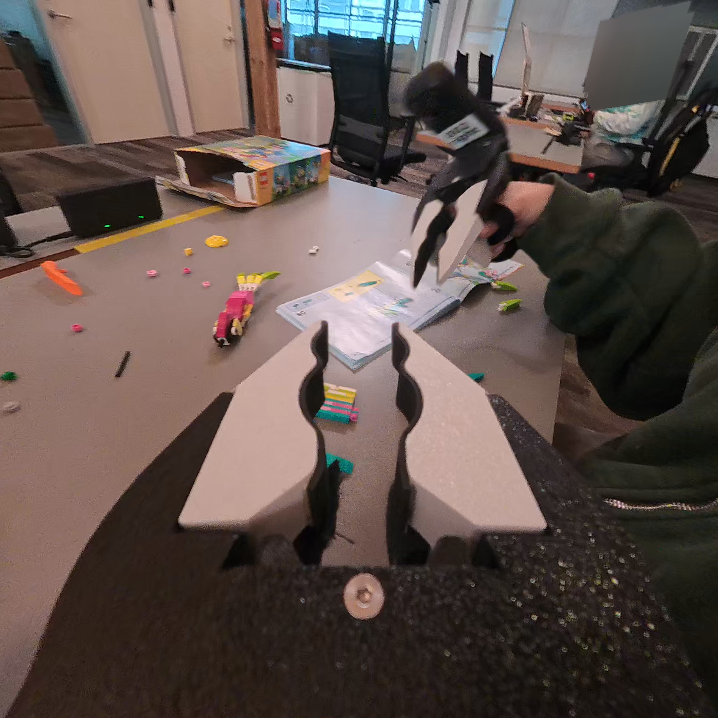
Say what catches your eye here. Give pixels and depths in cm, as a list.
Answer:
- torn box [257,169]: 59.7 cm
- grey table [86,459]: 23.5 cm
- open instruction booklet [376,305]: 41.4 cm

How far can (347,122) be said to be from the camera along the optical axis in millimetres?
2161

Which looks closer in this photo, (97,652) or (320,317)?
(97,652)

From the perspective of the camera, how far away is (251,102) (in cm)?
464.9

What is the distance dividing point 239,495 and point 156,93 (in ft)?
16.414

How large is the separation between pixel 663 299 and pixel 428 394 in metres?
0.354

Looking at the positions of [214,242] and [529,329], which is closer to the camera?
[529,329]

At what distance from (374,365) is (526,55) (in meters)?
3.396

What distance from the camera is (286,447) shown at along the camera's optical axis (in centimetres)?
7.8

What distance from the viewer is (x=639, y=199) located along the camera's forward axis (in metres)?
3.863

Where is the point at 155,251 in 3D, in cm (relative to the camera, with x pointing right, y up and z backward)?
(-27.7, 14.6, -46.4)

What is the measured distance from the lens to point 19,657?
0.522ft

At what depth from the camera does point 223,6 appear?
3845mm

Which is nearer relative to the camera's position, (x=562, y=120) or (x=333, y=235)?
(x=333, y=235)

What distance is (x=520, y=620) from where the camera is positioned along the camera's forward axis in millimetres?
47

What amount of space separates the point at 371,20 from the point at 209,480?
6815 millimetres

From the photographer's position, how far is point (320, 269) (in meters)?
0.476

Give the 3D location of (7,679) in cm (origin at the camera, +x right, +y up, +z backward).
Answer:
(-15.8, -14.4, -15.3)
